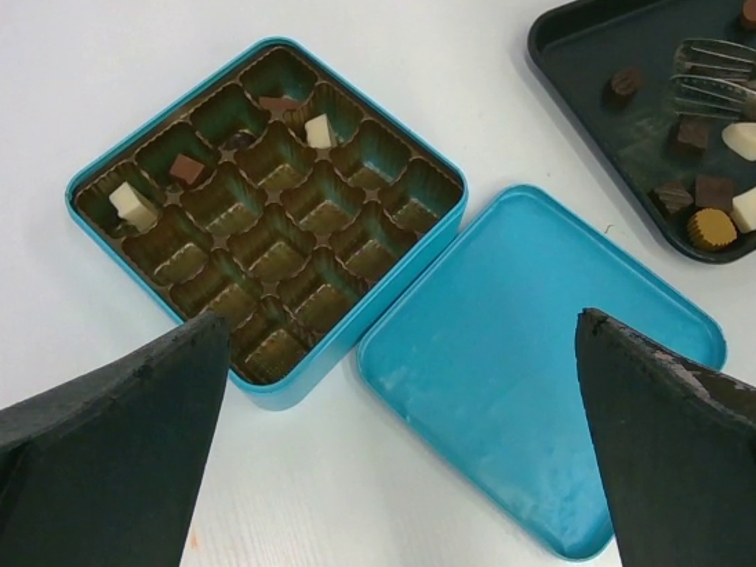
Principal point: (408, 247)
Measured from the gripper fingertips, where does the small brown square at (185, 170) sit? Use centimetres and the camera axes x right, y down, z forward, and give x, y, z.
(-14.0, -6.8, 22.9)

